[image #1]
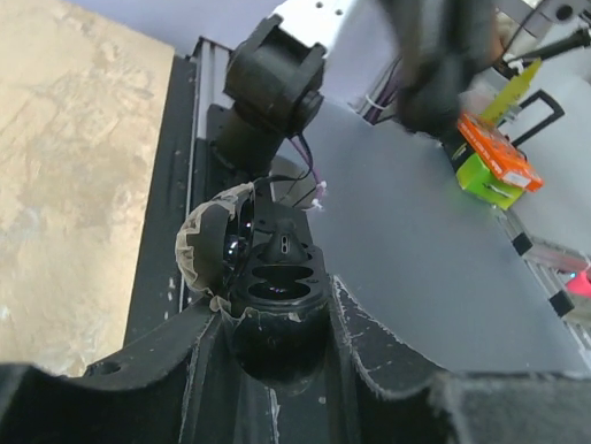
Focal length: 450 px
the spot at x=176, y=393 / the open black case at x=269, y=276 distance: 0.065 meters
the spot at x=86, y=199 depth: 0.364 meters
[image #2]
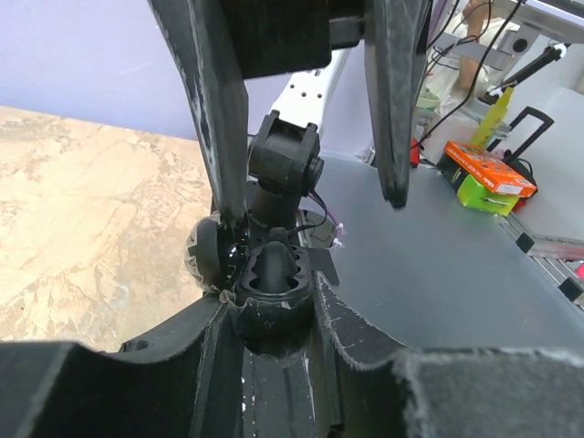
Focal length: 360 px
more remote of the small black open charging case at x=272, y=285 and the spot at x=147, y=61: the spot at x=147, y=61
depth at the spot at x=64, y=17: 0.564 meters
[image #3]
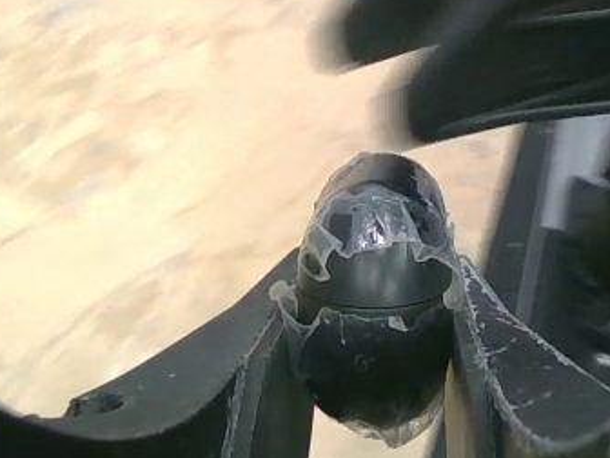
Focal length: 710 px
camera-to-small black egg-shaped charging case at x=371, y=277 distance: 0.101 meters
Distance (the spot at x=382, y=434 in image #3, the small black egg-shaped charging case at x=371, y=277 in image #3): 0.027 meters
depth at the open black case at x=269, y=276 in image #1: 0.127 meters
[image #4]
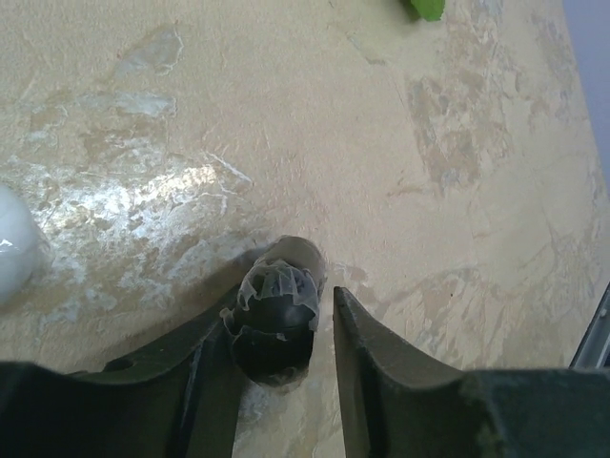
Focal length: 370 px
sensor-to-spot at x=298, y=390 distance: 0.164 meters
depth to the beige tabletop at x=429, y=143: 0.246 meters
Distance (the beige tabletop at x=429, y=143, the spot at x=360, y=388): 0.211 meters
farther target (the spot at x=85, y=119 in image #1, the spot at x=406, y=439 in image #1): the spot at x=85, y=119 in image #1
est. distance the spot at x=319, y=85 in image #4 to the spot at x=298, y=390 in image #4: 0.148 meters
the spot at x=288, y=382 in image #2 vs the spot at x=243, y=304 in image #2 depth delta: 0.220 meters
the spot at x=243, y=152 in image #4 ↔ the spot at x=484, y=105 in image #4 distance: 0.232 meters
